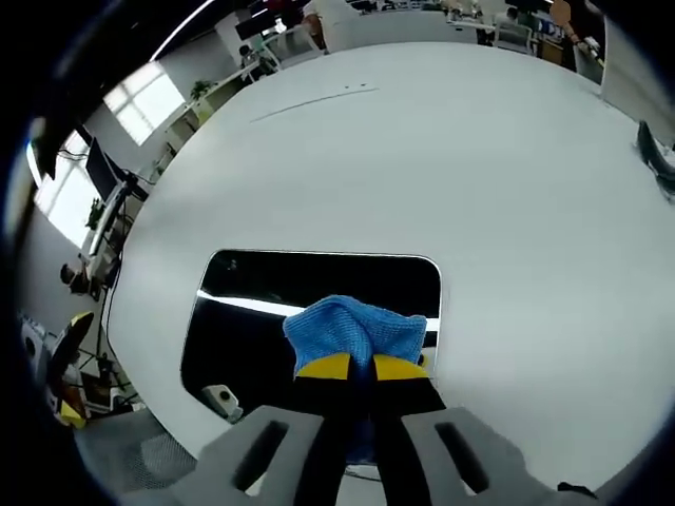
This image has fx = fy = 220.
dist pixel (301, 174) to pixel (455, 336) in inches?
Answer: 8.6
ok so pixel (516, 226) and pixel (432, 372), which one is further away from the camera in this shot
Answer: pixel (516, 226)
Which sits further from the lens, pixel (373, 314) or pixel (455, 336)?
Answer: pixel (455, 336)
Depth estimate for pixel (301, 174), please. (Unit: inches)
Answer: 9.2
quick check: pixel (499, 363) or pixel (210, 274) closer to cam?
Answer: pixel (499, 363)
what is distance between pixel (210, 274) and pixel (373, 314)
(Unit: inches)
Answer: 7.3
